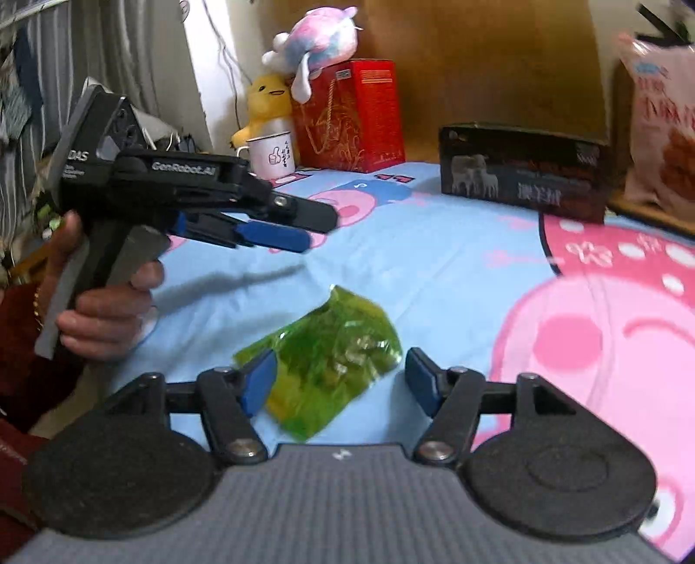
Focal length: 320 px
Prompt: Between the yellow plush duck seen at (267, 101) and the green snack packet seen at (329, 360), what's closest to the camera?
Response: Should be the green snack packet.

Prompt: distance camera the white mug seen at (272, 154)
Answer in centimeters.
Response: Its depth is about 58.5 centimeters.

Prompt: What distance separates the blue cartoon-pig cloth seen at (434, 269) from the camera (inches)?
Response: That's 9.3 inches.

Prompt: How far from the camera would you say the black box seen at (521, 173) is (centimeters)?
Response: Roughly 29.6 centimeters from the viewpoint.

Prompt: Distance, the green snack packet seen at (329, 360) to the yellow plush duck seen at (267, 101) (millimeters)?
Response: It comes to 630 millimeters.

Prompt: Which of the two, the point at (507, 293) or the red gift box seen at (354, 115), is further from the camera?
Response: The red gift box seen at (354, 115), by depth.

